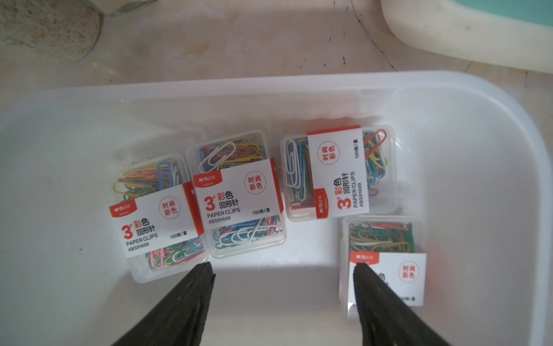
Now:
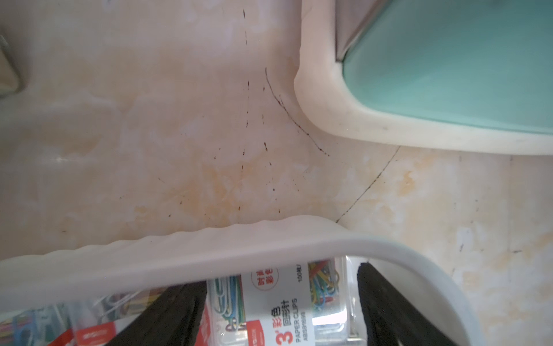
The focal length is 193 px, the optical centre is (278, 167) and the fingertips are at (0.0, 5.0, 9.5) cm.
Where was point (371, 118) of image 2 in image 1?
[458, 15]
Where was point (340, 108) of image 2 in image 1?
[429, 7]
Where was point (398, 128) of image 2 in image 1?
[480, 28]
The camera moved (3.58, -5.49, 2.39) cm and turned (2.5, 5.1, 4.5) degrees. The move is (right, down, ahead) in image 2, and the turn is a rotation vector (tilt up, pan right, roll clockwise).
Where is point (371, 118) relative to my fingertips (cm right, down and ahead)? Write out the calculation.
Same point in image 1: (458, 15)
Lens distortion: small
Corrected for the turn = (458, 15) rotated by (-2.5, -5.1, -4.5) degrees = (413, 27)
Parallax in y = 27 - 118 = -91 px
Pixels from centre = 27 - 167 = -140 px
Depth = (focal length * move down - pixels from centre * move ahead) / parallax = (193 * (-5.49) - (-140) * 2.39) / (-91) = (-1059.57 - (-334.6)) / (-91) = -724.97 / (-91) = 8.0 cm
Right of the camera = (x - centre x) * depth / focal length = (371 - 278) * 8.0 / 193 = 3.9 cm
Down from the camera = (y - centre y) * depth / focal length = (118 - 167) * 8.0 / 193 = -2.0 cm
Offset = (right, down, depth) - fingertips = (3.9, -2.0, 8.0) - (0.0, 5.0, 9.5) = (3.9, -7.0, -1.5) cm
Between the fingers? no
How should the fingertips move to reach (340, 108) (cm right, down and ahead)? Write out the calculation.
Same point in image 1: (429, 7)
Lens distortion: small
Corrected for the turn = (429, 7) rotated by (-2.5, -5.1, -4.5) degrees = (387, 20)
Parallax in y = 20 - 108 = -88 px
Pixels from centre = 20 - 167 = -147 px
Depth = (focal length * move down - pixels from centre * move ahead) / parallax = (193 * (-5.49) - (-147) * 2.39) / (-88) = (-1059.57 - (-351.33)) / (-88) = -708.24 / (-88) = 8.0 cm
Right of the camera ≈ 2.6 cm
Down from the camera ≈ -2.3 cm
Offset = (right, down, depth) - fingertips = (2.6, -2.3, 8.0) - (0.0, 5.0, 9.5) = (2.6, -7.3, -1.5) cm
Between the fingers? no
